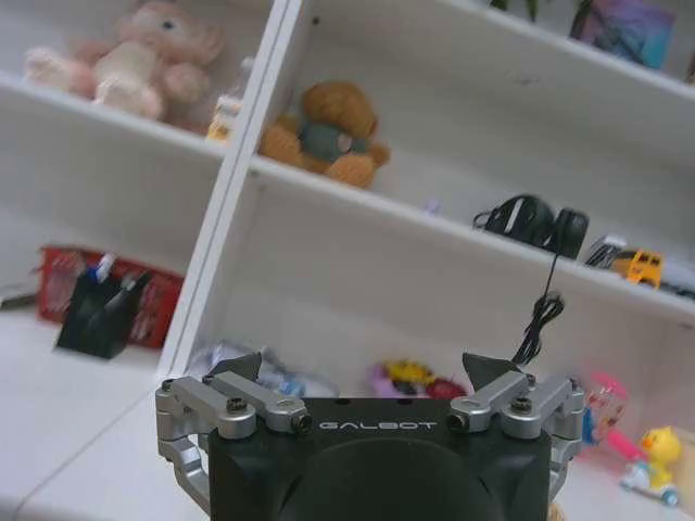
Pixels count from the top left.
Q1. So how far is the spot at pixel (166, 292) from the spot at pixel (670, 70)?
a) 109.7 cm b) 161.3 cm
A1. a) 109.7 cm

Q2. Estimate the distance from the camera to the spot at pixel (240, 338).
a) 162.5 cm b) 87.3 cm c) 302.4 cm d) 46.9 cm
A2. b) 87.3 cm

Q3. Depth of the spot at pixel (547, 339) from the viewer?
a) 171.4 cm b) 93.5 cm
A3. b) 93.5 cm

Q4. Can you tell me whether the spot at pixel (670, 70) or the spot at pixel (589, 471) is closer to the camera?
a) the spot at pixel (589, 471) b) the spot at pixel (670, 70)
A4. a) the spot at pixel (589, 471)

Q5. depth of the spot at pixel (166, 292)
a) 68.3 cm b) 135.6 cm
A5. a) 68.3 cm

